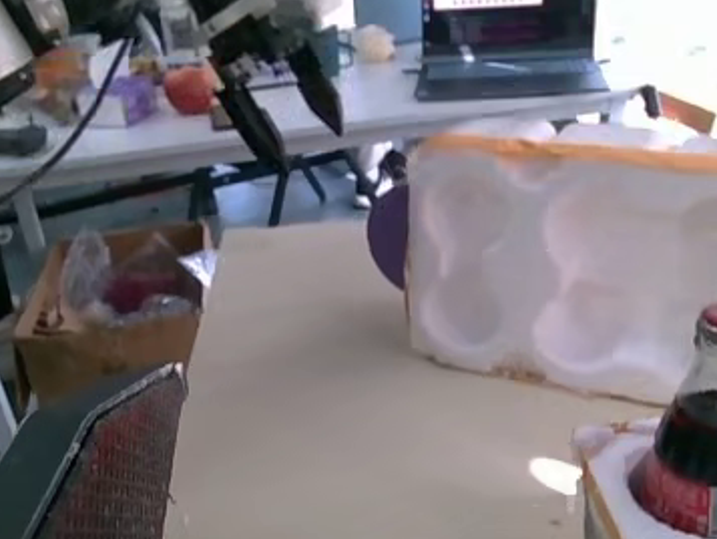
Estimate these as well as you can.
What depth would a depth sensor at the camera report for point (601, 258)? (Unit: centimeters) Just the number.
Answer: 53.6
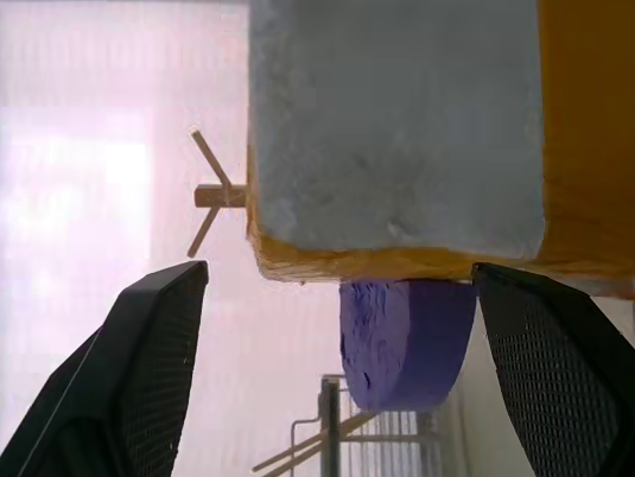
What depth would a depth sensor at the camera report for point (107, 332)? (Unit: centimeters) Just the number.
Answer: 6.8
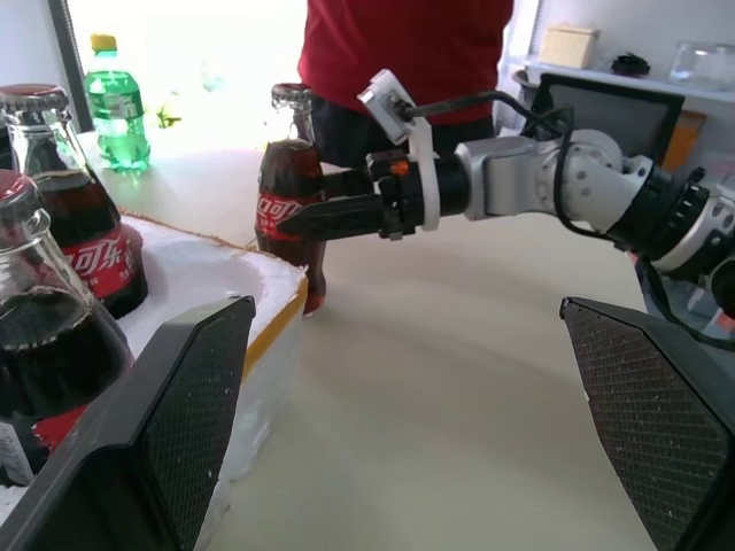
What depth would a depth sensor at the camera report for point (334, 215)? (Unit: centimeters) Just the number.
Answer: 31.4
